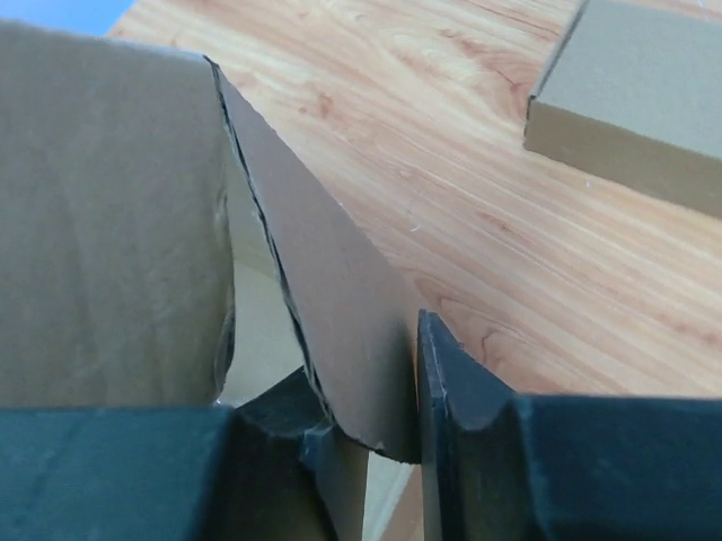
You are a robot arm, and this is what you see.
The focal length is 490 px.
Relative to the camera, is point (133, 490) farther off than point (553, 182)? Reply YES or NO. NO
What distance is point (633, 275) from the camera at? Maybe 301 millimeters.
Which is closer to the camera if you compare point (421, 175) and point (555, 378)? point (555, 378)
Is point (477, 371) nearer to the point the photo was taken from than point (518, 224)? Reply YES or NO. YES
